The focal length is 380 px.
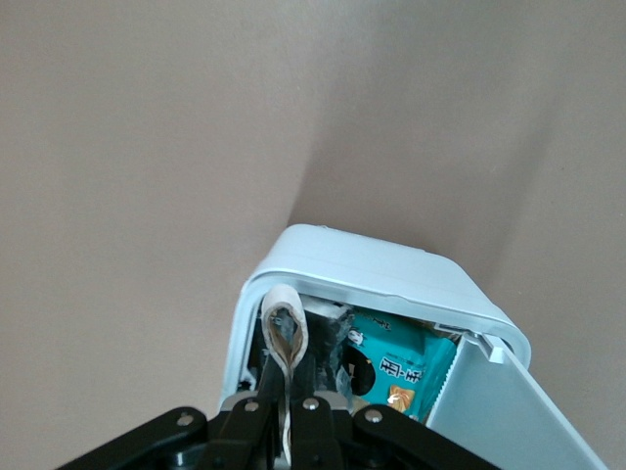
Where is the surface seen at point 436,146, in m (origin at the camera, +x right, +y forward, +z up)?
(0.088, 0.273, 0.065)

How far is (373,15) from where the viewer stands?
25.2 centimetres

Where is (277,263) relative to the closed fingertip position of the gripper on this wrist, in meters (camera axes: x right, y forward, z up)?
(-0.008, 0.027, 0.046)

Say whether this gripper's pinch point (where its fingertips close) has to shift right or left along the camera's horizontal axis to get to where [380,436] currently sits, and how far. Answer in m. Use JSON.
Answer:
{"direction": "right", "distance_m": 0.028}

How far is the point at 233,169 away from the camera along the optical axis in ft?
0.941

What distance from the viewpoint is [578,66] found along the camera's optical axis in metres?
0.252

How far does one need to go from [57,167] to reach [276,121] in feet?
0.585

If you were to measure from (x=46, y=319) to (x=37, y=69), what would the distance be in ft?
0.687

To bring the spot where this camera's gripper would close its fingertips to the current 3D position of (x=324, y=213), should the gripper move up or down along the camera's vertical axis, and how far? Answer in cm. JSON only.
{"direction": "up", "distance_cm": 7.7}

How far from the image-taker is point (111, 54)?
271mm

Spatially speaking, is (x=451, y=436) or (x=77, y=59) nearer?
(x=451, y=436)

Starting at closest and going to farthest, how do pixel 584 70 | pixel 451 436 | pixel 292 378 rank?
1. pixel 292 378
2. pixel 451 436
3. pixel 584 70

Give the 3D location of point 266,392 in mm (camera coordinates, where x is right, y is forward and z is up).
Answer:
(-16, 127, -52)

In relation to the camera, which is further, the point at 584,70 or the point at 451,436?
the point at 584,70

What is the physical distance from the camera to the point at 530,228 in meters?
0.285

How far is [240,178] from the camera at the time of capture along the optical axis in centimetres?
28.9

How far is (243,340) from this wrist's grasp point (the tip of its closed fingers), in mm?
37

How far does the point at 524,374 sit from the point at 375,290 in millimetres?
73

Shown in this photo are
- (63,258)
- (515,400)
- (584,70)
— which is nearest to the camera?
(515,400)

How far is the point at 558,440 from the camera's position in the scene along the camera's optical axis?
5.37 inches

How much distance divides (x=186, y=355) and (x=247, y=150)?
191mm

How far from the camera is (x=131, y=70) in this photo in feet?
0.895

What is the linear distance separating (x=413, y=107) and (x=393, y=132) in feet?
0.071

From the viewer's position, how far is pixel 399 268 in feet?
0.744

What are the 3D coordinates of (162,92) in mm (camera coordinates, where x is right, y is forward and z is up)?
(-112, 275, 105)

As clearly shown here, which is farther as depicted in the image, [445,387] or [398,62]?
[398,62]

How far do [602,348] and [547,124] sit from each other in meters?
0.191
